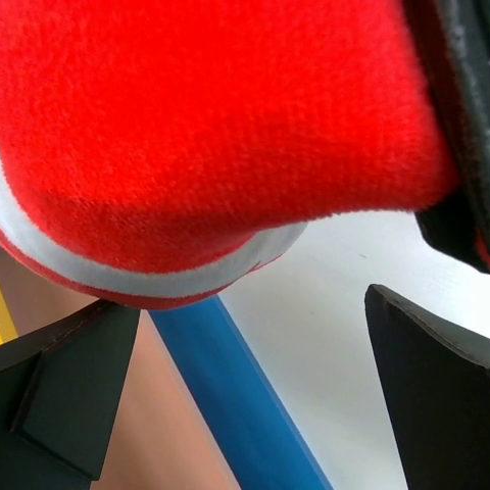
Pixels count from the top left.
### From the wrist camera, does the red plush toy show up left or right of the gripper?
My answer: left.

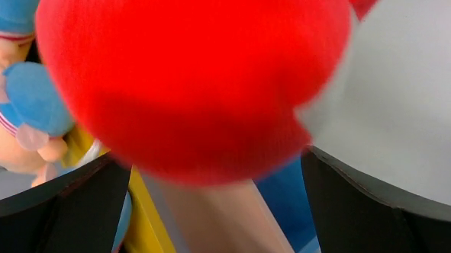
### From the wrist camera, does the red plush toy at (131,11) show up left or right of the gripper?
My answer: left.

